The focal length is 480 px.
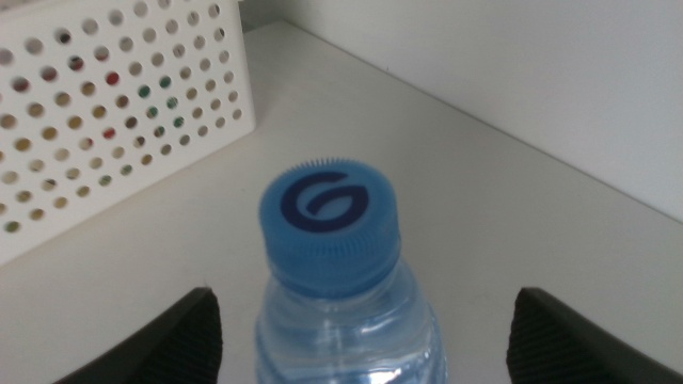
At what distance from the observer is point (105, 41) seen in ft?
0.956

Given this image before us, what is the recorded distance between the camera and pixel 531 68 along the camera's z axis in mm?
336

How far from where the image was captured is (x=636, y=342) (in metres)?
0.256

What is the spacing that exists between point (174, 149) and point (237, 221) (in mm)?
81

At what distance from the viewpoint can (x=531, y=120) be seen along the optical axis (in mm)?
359

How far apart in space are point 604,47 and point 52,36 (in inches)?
12.60

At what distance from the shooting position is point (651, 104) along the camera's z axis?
287mm

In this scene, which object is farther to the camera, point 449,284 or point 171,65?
point 171,65

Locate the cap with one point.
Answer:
(332, 218)

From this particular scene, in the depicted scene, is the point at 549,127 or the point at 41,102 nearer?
the point at 41,102

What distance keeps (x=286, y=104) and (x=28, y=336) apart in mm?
277

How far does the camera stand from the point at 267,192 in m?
0.363

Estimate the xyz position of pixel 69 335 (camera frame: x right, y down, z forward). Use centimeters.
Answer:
(-15.1, 8.1, 27.8)

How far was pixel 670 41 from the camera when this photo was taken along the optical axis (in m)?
0.261

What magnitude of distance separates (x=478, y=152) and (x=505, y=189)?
0.156 ft

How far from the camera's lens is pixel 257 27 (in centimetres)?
59.1

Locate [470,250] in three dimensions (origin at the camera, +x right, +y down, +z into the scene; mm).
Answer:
(87, 36, 309)

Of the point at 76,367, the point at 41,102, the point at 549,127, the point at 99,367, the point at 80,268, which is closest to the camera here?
the point at 99,367
